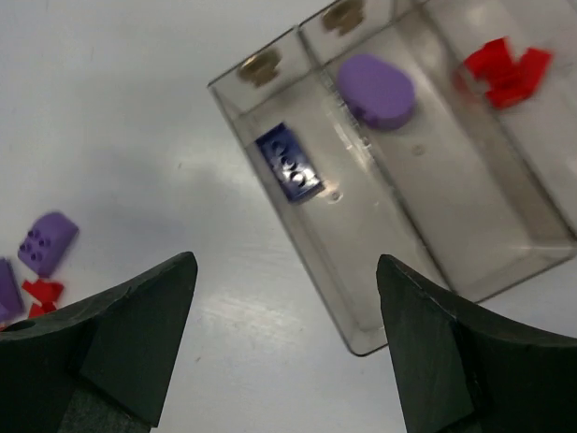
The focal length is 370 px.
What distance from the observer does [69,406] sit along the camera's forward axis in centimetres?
7.1

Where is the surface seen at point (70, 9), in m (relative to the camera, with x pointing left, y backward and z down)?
(0.231, -0.392, -0.219)

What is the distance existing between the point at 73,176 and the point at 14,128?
9.5 cm

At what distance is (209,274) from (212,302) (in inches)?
0.99

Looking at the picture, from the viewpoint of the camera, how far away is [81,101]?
380mm

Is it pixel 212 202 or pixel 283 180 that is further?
pixel 212 202

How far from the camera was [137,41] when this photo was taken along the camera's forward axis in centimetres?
36.9

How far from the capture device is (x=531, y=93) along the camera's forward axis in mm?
271

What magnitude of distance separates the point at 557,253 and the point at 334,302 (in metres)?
0.152

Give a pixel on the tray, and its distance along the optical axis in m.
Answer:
(366, 343), 0.267 m

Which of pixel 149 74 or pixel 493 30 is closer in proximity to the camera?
pixel 493 30

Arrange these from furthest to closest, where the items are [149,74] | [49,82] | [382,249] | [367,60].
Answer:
[49,82] → [149,74] → [382,249] → [367,60]

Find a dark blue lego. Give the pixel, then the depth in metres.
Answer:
(289, 163), 0.311 metres

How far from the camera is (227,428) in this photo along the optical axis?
322mm

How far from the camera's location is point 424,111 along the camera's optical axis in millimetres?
299

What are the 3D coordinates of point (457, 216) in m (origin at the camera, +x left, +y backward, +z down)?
(-0.134, -0.288, 0.000)

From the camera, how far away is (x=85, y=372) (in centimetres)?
7.5

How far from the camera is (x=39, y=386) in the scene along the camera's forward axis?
2.47 inches

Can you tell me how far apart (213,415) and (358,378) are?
134 millimetres

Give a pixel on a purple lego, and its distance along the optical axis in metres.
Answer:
(375, 91), 0.275 metres
